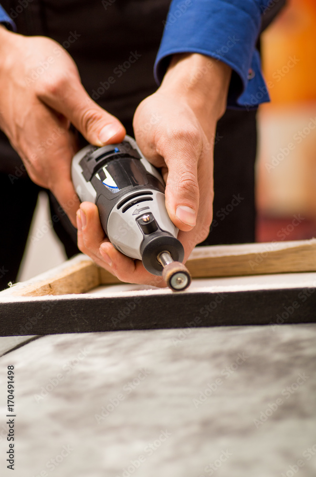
The physical width of the rotary tool seen at <131, 207> comes out to 6.4 centimetres.
In the depth comparison of the rotary tool seen at <131, 207> and the metal shaft of tool seen at <174, 272>, the closer one is the metal shaft of tool.
In the real scene, the rotary tool seen at <131, 207> and the metal shaft of tool seen at <174, 272> are separated by 10.5 centimetres, point to point.
